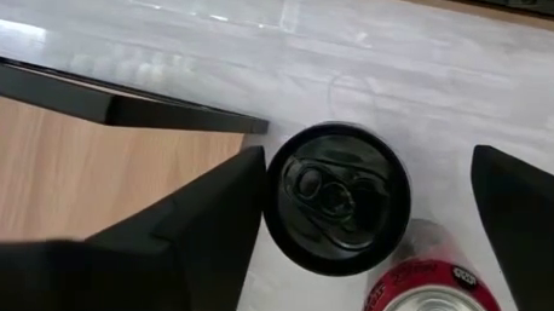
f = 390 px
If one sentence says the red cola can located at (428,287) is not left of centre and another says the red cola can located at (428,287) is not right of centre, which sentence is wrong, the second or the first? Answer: The second
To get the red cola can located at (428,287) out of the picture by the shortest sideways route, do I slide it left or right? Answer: Right
